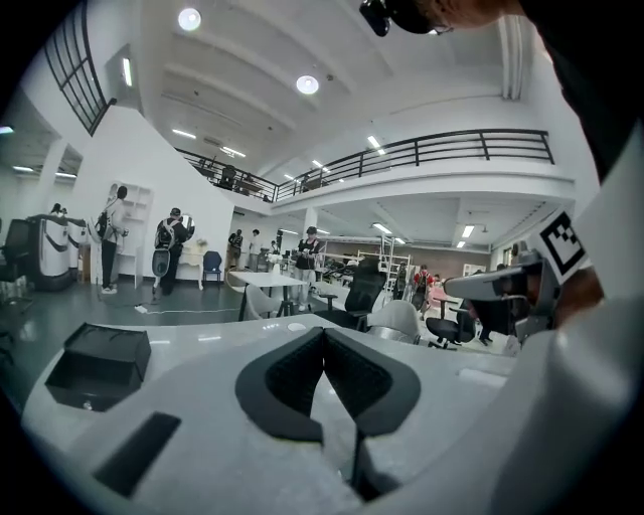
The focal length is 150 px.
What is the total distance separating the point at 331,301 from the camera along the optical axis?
6.080 ft

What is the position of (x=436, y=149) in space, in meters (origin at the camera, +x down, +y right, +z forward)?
(-2.142, 2.342, 2.313)

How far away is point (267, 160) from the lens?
687.1 centimetres

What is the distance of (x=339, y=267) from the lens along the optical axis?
142.97 inches

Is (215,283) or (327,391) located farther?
(215,283)

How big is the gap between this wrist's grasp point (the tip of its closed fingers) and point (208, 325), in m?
0.74

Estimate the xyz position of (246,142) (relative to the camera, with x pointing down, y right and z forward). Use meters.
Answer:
(-5.238, -3.587, 5.762)

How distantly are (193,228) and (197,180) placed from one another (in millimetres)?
1125

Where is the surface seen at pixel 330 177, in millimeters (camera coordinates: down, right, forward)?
(-2394, 262, 4490)

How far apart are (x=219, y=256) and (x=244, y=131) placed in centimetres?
585.8

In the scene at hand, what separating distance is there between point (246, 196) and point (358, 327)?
539.3cm

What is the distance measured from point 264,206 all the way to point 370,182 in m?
4.14

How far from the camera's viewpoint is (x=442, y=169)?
1908 millimetres

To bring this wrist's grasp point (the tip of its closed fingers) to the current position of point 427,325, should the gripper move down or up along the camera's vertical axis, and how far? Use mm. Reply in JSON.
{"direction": "down", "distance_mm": 860}

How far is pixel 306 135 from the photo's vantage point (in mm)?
5006

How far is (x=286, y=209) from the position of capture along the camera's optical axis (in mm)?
4977

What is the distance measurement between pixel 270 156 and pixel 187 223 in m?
5.80

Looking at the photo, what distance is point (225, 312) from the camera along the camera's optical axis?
2.15m

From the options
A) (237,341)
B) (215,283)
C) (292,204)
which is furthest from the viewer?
(292,204)

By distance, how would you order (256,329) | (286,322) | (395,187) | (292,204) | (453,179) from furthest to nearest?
(292,204), (395,187), (453,179), (286,322), (256,329)

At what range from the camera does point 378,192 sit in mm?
2768

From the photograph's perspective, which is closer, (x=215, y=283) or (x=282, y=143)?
(x=215, y=283)

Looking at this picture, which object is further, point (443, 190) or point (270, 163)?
point (270, 163)

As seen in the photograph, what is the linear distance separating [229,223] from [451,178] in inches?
185.94

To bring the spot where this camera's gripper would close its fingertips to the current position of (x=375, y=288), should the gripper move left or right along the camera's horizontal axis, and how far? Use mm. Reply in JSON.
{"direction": "right", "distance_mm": 580}

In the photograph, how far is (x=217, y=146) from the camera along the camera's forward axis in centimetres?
548.4

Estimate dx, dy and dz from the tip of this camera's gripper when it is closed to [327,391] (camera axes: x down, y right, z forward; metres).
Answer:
(0.350, 0.007, 0.239)
